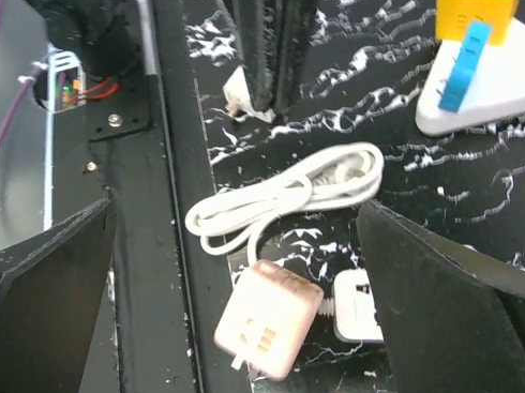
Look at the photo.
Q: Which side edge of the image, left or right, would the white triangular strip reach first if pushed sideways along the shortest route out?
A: Right
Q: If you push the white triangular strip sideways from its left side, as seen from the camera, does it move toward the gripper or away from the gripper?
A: Away from the gripper
